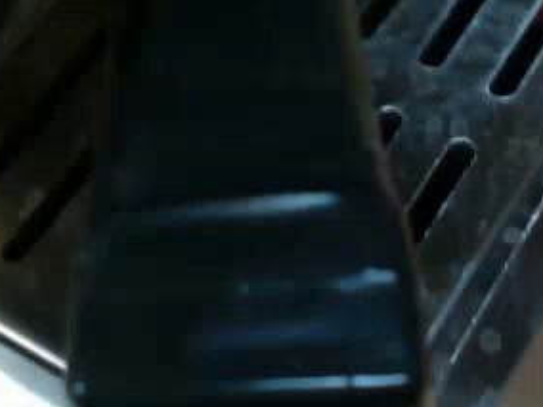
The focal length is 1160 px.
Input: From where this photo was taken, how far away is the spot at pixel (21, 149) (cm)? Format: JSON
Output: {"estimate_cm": 23.2}
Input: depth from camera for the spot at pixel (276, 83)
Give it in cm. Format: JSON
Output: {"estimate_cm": 9.7}
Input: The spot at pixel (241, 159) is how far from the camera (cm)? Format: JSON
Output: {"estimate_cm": 9.3}
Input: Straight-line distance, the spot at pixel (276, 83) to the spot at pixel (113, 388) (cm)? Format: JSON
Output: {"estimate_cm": 3.0}
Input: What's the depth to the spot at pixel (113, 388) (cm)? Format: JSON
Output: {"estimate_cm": 8.2}
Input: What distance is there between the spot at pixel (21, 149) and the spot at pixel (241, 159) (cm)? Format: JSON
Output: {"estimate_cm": 14.8}
